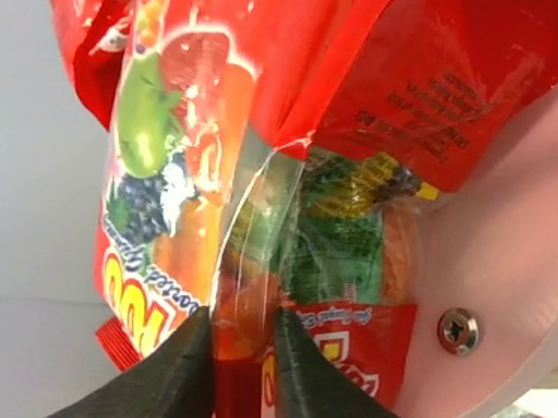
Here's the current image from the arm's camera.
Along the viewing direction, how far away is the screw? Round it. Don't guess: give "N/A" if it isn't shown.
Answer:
0.16 m.
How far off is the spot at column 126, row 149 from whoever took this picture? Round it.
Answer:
0.17 m.
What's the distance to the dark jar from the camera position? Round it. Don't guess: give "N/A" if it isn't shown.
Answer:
N/A
